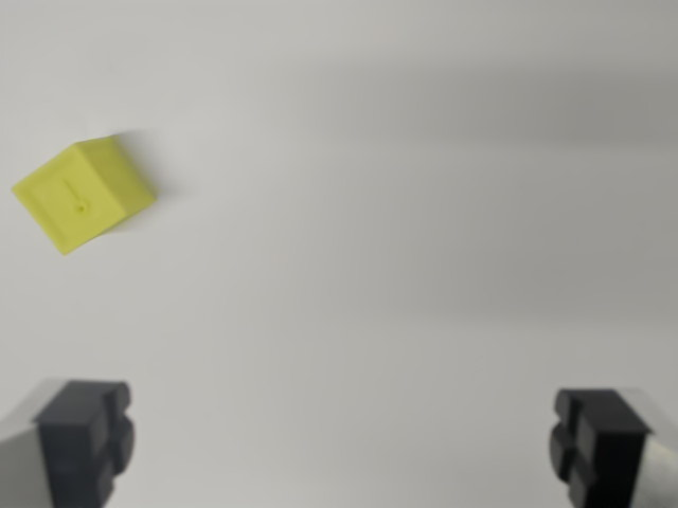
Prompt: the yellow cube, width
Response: Approx. 5.5 cm.

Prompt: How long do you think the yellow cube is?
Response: Approx. 7.7 cm.

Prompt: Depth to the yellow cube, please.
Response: Approx. 34.6 cm.

